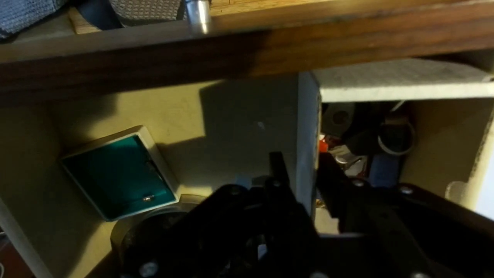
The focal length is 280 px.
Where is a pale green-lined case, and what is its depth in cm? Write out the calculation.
Pixel: (120, 178)
Opposite edges: (85, 196), (162, 158)
Apparent span = √((162 - 85)² + (196 - 158)²) = 86 px
Actual span ≈ 7.5 cm
Depth = focal length · actual span / apparent span = 280 · 7.5 / 86 = 24.4 cm
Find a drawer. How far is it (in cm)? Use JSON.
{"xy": [177, 116], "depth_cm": 22.5}
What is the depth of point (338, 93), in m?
0.121
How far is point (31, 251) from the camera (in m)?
0.196
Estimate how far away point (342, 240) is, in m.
0.094
